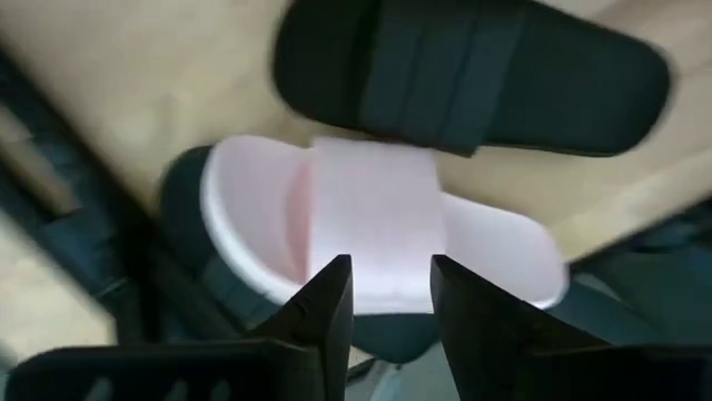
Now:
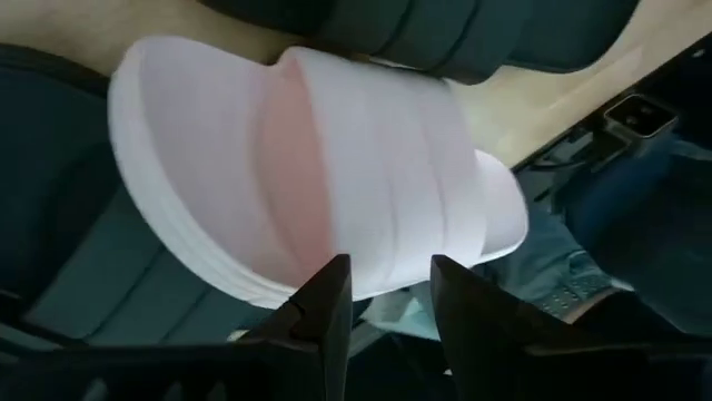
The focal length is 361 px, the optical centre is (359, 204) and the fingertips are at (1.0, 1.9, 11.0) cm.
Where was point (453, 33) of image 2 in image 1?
[439, 117]
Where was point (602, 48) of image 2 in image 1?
[637, 136]
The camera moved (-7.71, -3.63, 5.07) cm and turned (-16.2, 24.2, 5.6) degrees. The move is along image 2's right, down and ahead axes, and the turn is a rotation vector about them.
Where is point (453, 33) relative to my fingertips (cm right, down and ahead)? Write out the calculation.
Match in image 1: (439, 117)
Lens distortion: small
Without the rotation = (439, 117) rotated by (16.2, -24.2, -5.6) degrees = (268, -5)
Parallax in x = 268 - 453 = -185 px
Pixels from centre = 268 - 359 = -91 px
Depth = (focal length * move right - pixels from centre * move ahead) / parallax = (361 * (-7.71) - (-91) * 5.07) / (-185) = (-2783.31 - (-461.37)) / (-185) = -2321.94 / (-185) = 12.6 cm
Right of the camera = (x - centre x) * depth / focal length = (453 - 359) * 12.6 / 361 = 3.3 cm
Down from the camera = (y - centre y) * depth / focal length = (33 - 204) * 12.6 / 361 = -6.0 cm
Offset = (right, down, depth) - fingertips = (3.3, -6.0, 12.6) - (1.0, 1.9, 11.0) = (2.3, -7.9, 1.6) cm
Between the fingers? no
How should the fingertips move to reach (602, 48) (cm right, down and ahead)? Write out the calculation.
Match in image 1: (637, 136)
Lens distortion: small
Without the rotation = (637, 136) rotated by (16.2, -24.2, -5.6) degrees = (448, 28)
Parallax in x = 448 - 602 = -154 px
Pixels from centre = 448 - 359 = 89 px
Depth = (focal length * move right - pixels from centre * move ahead) / parallax = (361 * (-7.71) - 89 * 5.07) / (-154) = (-2783.31 - 451.23) / (-154) = -3234.54 / (-154) = 21.0 cm
Right of the camera ~ 14.4 cm
Down from the camera ~ -9.2 cm
Offset = (right, down, depth) - fingertips = (14.4, -9.2, 21.0) - (1.0, 1.9, 11.0) = (13.4, -11.1, 10.0) cm
Between the fingers? no
